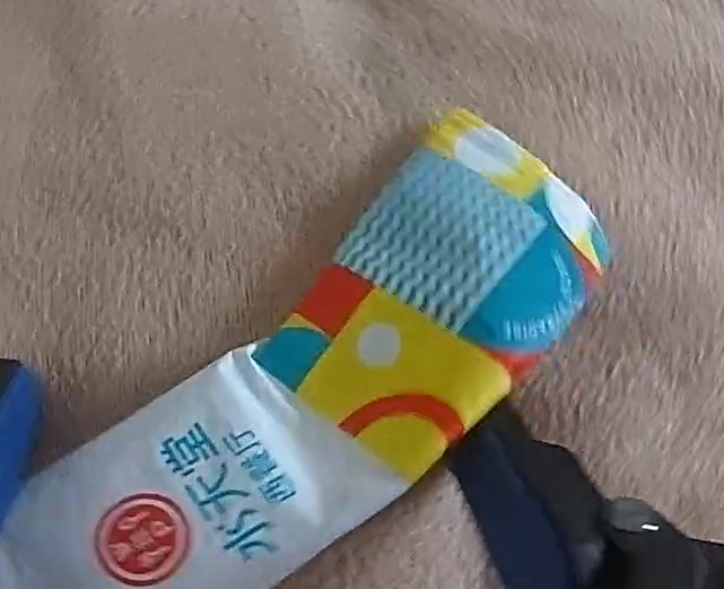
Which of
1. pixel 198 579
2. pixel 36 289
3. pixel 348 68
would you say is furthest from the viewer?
pixel 348 68

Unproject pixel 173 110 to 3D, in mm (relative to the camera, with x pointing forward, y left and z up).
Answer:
(138, 39, 38)

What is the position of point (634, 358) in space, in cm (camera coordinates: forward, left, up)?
(13.2, -5.5, -1.4)

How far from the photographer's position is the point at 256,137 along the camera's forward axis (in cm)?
13.8

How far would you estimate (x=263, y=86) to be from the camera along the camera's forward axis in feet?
0.47

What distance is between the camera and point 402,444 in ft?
0.35

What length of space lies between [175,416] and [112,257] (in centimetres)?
3.9

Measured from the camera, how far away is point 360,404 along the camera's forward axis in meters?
0.11

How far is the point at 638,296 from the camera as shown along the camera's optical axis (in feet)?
0.45

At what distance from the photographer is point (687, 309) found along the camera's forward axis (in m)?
0.14

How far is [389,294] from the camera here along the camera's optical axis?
0.11 meters

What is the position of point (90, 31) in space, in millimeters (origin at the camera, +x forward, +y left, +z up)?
(142, 61, 60)

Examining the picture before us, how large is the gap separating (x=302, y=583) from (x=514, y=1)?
0.450 ft

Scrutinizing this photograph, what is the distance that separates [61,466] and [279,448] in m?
0.04

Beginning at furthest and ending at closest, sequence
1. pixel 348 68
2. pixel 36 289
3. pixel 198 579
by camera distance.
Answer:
1. pixel 348 68
2. pixel 36 289
3. pixel 198 579

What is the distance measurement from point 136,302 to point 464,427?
6.3 centimetres

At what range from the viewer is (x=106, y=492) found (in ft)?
0.32

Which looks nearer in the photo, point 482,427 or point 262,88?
point 482,427

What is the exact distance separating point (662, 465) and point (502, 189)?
0.213 ft

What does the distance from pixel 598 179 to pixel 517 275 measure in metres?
0.05

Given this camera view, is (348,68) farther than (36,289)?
Yes

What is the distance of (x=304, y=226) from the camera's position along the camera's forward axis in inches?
5.24

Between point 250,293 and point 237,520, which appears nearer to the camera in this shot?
point 237,520
